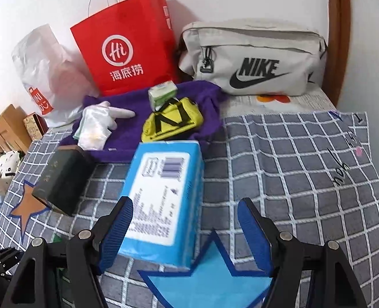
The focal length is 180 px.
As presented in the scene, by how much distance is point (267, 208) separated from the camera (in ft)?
0.665

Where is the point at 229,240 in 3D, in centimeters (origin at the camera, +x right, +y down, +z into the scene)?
(4.9, 10.6, 19.6)

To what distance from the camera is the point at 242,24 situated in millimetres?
302

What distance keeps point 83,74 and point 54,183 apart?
0.379 m

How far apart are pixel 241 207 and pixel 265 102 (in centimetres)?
32.7

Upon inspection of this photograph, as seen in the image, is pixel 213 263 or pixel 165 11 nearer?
pixel 213 263

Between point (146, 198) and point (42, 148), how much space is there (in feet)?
1.565

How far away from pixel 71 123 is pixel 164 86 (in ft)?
1.155

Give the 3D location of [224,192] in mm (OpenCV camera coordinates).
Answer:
(49, 53, 242)

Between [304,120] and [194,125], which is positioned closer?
[194,125]

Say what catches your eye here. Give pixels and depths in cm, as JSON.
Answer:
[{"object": "purple towel", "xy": [136, 130], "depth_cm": 36.7}, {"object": "white glove", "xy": [101, 122], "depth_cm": 35.0}, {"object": "blue tissue pack", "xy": [164, 199], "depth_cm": 18.7}]

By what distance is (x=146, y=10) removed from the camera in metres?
0.276

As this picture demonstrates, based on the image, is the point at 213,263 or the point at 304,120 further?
the point at 304,120

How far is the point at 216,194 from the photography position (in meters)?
0.243

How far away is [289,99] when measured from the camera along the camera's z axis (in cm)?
36.1

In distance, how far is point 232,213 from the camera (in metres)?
0.219

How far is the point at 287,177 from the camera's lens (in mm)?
232

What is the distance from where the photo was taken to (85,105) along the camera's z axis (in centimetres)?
42.7
